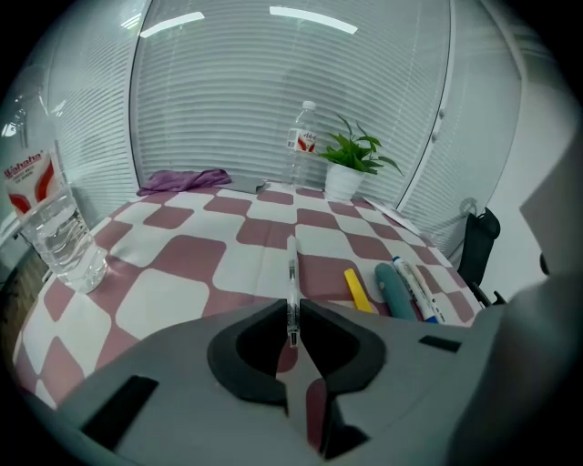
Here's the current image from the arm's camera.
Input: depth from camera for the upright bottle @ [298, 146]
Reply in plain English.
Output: Its depth is about 0.297 metres.
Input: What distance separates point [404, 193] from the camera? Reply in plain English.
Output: Estimated at 0.475 metres.
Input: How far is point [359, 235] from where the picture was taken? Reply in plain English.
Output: It's about 0.250 metres away.
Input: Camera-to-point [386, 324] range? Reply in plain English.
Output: About 0.055 metres.
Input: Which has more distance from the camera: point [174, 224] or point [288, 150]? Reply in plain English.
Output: Point [288, 150] is further away.
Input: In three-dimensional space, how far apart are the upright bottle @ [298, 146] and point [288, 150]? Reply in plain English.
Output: That's roughly 0.032 metres.
